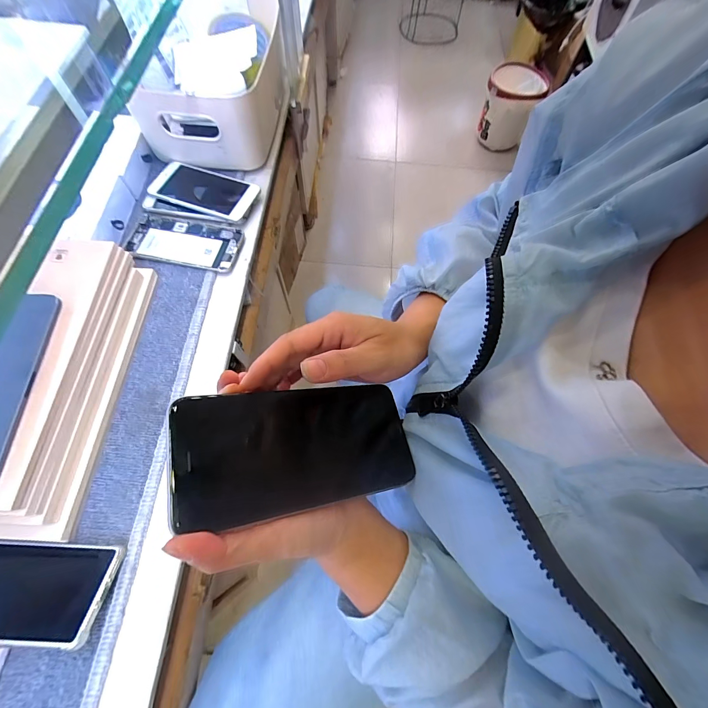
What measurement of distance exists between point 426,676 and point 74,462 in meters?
0.368

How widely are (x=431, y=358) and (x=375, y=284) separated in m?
1.065

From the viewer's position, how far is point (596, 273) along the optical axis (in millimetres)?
156

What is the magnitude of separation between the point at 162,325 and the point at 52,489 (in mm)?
202

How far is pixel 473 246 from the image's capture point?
0.293m

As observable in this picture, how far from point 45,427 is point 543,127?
48.8 centimetres

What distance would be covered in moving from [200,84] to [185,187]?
0.192 metres

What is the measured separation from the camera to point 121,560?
0.321m

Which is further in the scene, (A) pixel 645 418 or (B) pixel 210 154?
(B) pixel 210 154

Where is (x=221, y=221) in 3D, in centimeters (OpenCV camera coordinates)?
(-19.5, -19.5, 49.2)

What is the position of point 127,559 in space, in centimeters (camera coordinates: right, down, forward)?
(-22.1, 20.0, 32.6)

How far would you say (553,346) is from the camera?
0.610 feet

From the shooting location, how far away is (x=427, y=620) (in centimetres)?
19.6

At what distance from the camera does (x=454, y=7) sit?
193.7 cm

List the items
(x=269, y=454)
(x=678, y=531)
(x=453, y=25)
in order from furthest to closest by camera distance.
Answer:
1. (x=453, y=25)
2. (x=269, y=454)
3. (x=678, y=531)

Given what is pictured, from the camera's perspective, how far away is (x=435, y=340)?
0.244m

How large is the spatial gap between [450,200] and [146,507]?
1.656 meters

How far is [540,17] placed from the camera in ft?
5.103

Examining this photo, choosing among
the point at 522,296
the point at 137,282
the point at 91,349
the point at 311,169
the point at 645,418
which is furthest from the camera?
the point at 311,169

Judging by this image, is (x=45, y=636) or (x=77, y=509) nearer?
(x=45, y=636)

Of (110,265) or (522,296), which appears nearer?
(522,296)

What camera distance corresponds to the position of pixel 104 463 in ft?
1.183

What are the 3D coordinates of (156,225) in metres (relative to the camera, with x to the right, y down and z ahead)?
(-0.288, -0.188, 0.488)
